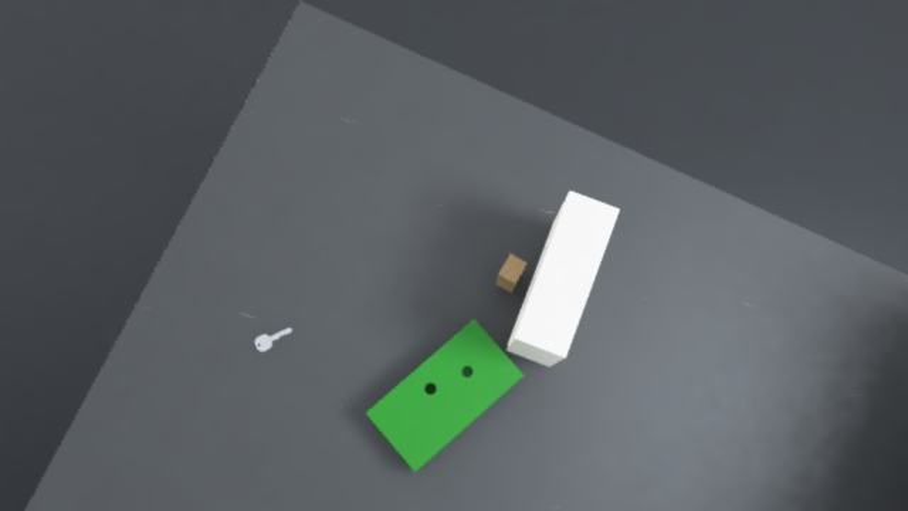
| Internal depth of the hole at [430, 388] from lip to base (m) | 0.022 meters |
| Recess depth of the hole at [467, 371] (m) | 0.013 meters |
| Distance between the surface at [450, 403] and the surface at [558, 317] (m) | 0.200 meters |
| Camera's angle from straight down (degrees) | 10° |
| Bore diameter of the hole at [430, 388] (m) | 0.015 meters |
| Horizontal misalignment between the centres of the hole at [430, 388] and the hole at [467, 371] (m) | 0.050 meters |
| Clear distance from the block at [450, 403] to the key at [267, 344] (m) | 0.144 meters |
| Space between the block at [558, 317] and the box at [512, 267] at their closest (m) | 0.014 meters |
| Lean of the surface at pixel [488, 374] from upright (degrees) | 90° |
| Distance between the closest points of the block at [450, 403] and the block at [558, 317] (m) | 0.007 meters |
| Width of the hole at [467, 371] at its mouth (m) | 0.014 meters |
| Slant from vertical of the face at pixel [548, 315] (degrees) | 90° |
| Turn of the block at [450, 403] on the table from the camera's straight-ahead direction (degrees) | 48° |
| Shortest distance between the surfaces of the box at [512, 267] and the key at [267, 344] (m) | 0.268 meters |
